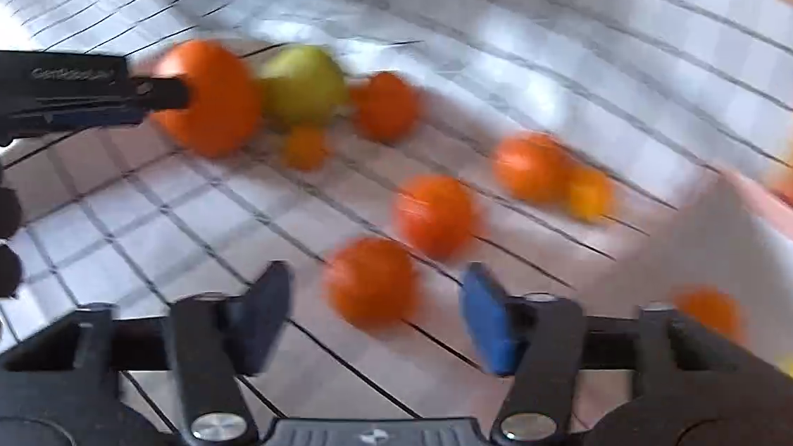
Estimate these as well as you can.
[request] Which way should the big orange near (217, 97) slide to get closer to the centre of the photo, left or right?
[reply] Right.
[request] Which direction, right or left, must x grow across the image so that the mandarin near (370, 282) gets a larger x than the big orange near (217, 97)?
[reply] Right.
